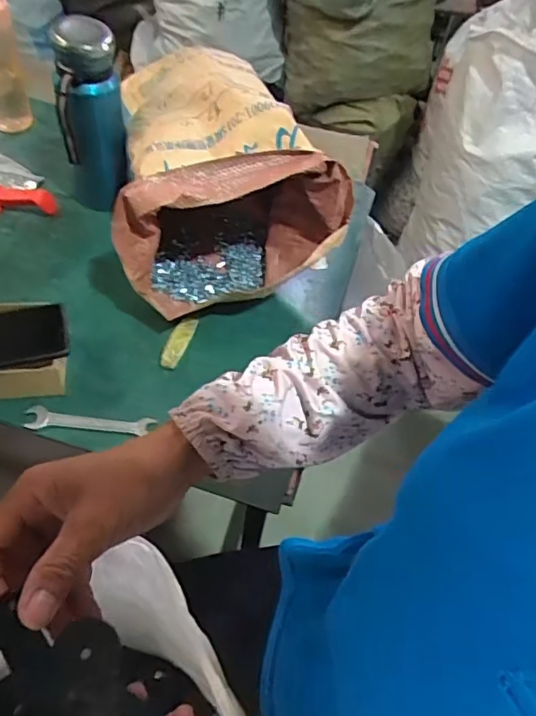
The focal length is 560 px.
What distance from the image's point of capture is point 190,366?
2.203 feet

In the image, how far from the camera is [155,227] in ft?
2.031

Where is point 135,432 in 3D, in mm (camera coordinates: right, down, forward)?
(-142, 80, 598)

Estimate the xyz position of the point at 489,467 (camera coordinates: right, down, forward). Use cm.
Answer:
(8.6, 4.2, 21.5)

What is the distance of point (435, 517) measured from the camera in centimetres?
23.9

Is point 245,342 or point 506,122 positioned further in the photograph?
point 506,122

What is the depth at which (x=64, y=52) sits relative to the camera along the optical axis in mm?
573

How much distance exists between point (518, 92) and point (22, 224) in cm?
96.6

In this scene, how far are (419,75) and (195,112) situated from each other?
149.2 centimetres

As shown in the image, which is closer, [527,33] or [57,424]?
[57,424]

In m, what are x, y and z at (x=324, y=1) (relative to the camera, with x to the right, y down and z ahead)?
(0.116, -0.739, 1.152)

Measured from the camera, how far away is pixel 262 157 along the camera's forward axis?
597 mm

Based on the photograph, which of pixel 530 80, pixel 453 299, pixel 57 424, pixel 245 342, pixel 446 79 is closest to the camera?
pixel 453 299

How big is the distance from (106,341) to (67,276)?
11.1 cm

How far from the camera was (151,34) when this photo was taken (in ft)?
3.931

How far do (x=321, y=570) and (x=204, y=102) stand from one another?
0.530 m

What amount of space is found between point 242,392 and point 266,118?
0.396 m

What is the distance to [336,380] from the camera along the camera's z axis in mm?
358

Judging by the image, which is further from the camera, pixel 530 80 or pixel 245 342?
pixel 530 80

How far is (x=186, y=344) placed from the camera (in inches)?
26.57

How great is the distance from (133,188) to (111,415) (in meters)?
0.240

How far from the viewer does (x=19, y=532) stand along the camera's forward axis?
0.952 feet

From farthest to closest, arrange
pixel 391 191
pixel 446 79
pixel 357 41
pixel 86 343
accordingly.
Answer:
pixel 391 191 → pixel 446 79 → pixel 357 41 → pixel 86 343
